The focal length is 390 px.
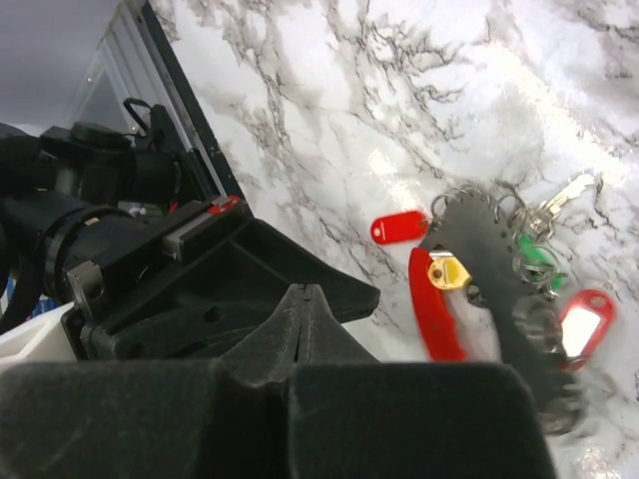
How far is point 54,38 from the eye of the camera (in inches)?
21.85

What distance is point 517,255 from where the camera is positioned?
24.7 cm

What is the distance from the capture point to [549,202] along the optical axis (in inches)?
9.59

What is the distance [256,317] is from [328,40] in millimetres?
271

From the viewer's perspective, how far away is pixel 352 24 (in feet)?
1.074

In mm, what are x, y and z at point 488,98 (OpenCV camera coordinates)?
(113, -97, 264)

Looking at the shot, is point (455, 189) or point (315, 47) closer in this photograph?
point (455, 189)

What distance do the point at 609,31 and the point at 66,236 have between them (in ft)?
1.041

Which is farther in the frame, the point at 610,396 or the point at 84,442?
the point at 610,396

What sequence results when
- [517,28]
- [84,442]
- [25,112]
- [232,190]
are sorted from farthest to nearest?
[25,112], [232,190], [517,28], [84,442]

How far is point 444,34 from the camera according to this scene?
28.2 cm

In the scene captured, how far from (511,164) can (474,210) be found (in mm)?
38

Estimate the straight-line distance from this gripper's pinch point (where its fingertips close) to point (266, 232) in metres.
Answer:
0.072

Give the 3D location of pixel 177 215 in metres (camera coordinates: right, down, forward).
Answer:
(-0.072, -0.013, 0.193)

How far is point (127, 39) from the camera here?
0.546 m

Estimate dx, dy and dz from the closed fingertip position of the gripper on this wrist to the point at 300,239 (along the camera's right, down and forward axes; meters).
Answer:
(-0.014, -0.021, 0.214)

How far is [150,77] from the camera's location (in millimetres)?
511

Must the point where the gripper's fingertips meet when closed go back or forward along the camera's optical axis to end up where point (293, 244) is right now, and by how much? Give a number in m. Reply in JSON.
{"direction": "forward", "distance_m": 0.061}

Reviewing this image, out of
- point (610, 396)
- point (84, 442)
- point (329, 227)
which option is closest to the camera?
point (84, 442)

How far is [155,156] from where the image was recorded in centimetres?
43.4

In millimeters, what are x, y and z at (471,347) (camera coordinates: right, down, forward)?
(105, 74, 273)

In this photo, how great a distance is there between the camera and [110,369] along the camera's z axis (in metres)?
0.034

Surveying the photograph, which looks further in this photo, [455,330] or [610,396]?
[455,330]

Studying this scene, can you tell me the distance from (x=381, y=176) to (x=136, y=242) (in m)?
0.199

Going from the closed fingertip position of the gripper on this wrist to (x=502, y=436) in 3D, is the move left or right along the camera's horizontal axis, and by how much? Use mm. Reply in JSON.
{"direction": "right", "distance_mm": 20}

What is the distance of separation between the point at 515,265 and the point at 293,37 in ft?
0.927

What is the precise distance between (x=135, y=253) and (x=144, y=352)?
0.043 meters
